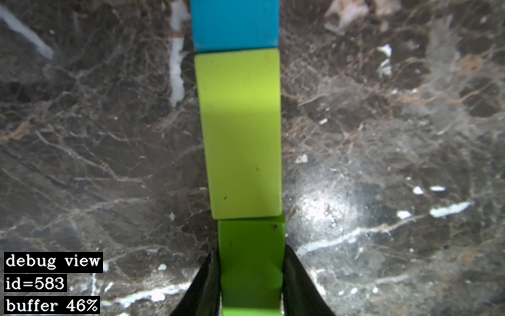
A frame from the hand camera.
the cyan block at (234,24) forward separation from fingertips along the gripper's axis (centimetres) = 0.8
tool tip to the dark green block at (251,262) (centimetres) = 1.7
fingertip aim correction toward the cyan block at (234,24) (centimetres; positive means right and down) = -0.4, -9.7
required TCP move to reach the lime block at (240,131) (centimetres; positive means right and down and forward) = -0.3, -6.5, 0.1
